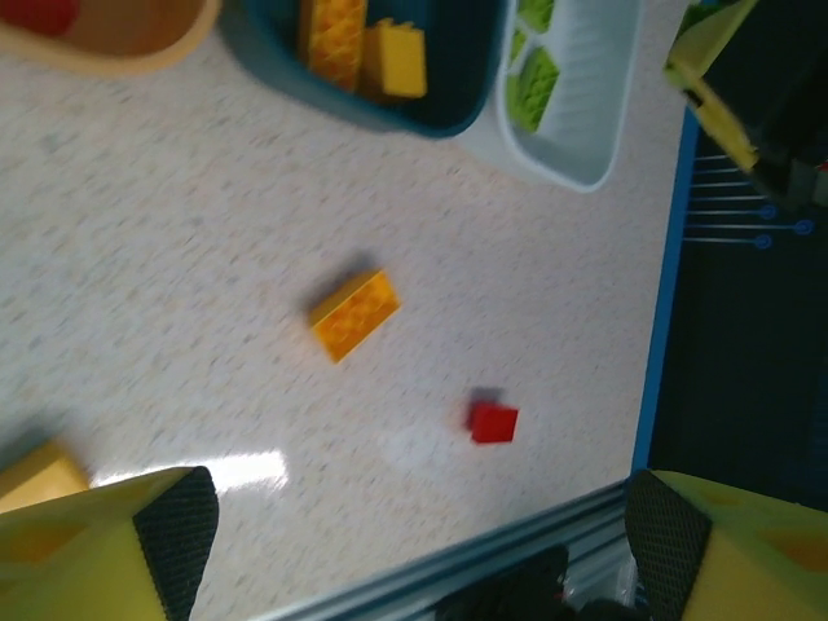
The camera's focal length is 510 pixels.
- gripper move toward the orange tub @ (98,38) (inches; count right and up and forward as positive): (-6.0, 3.2, 7.6)
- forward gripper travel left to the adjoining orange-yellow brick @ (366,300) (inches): 9.1
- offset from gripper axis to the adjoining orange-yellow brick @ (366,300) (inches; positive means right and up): (-1.4, -2.9)
